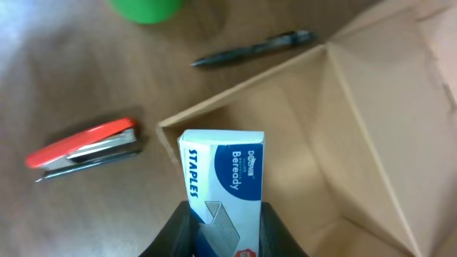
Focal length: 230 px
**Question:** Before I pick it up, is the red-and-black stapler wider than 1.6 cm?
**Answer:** yes

